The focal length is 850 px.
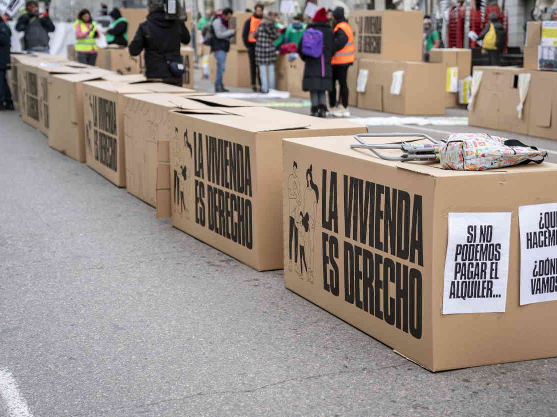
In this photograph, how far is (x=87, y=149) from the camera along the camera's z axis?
384 inches

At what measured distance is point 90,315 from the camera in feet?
15.5

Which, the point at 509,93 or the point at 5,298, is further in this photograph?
the point at 509,93

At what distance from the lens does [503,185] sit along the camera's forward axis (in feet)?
12.1

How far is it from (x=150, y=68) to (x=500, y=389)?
27.1 ft

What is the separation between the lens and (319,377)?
3802 millimetres

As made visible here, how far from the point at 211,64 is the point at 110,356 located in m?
21.0

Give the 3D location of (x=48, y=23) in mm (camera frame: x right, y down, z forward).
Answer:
(-5240, -4215, 19508)

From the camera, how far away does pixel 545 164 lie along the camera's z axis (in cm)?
392

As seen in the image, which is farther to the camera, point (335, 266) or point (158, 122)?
point (158, 122)

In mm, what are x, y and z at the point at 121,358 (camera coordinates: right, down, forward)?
(-746, 715, 4063)

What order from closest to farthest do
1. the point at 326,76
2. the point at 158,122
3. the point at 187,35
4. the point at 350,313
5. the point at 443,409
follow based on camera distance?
1. the point at 443,409
2. the point at 350,313
3. the point at 158,122
4. the point at 187,35
5. the point at 326,76

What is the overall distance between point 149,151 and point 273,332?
3.35m

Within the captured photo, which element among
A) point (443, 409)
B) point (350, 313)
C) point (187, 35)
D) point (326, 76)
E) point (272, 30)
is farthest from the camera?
point (272, 30)

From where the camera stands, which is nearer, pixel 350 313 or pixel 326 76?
pixel 350 313

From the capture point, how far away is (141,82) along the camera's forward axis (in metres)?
9.54

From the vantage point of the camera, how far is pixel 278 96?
63.1 ft

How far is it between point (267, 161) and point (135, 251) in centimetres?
138

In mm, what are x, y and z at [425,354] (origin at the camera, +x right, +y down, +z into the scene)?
(661, 659, 3826)

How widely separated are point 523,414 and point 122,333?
206cm

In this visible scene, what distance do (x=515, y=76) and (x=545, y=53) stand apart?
30.2 inches

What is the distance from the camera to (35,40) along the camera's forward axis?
1918 centimetres

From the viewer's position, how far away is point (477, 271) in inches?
147
